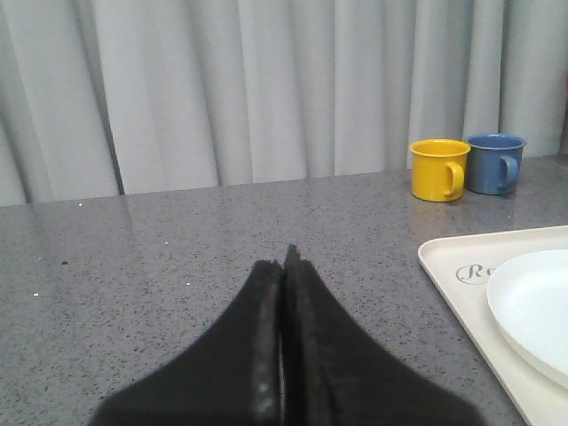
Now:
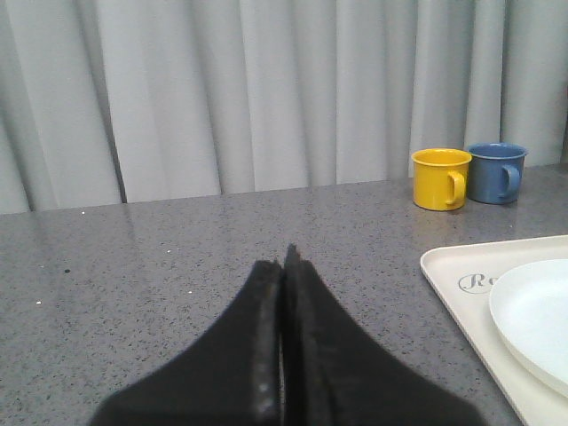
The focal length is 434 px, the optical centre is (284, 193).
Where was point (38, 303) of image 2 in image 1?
[35, 294]
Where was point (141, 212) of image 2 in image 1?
[139, 204]
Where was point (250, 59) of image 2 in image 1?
[248, 50]
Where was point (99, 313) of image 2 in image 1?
[97, 305]
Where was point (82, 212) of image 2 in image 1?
[80, 204]
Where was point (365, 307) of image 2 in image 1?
[362, 298]
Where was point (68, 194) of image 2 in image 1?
[65, 186]
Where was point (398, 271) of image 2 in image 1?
[395, 262]
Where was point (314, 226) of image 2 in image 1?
[312, 218]
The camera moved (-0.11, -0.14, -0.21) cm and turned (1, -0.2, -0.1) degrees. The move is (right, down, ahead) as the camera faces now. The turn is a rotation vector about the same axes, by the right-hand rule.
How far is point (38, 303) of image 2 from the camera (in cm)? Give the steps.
Match in image 1: (35, 294)
Lens distortion: small
Corrected for the turn = (35, 294) rotated by (-1, 0.2, 0.1) degrees = (36, 301)
Parallax in x = 36 - 38 = -2 px, too small to triangulate
Depth ≈ 45.0 cm
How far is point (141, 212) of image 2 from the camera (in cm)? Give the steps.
Match in image 1: (139, 204)
Lens distortion: small
Corrected for the turn = (139, 204) rotated by (-1, 0.2, 0.1) degrees = (141, 211)
Parallax in y = 211 - 212 = -1 px, too small to triangulate
Depth ≈ 66.3 cm
